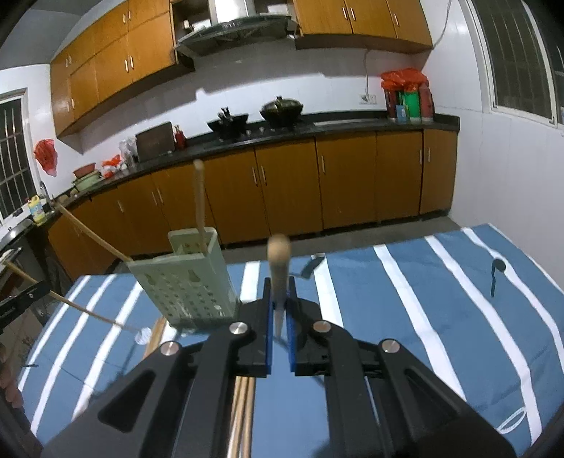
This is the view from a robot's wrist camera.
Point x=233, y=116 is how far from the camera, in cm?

135.7

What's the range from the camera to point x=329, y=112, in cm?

167.9

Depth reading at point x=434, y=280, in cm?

32.1

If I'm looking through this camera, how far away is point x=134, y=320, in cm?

32.9

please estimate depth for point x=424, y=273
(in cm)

34.1

